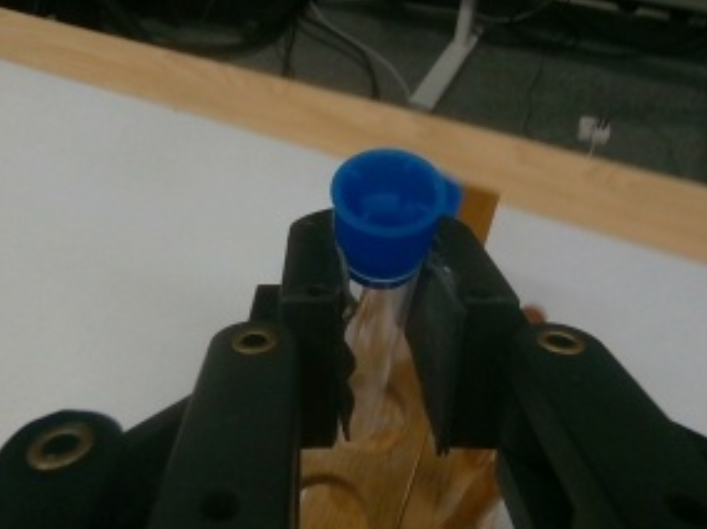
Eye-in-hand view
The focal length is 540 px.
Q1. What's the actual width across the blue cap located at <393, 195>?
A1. 1.8 centimetres

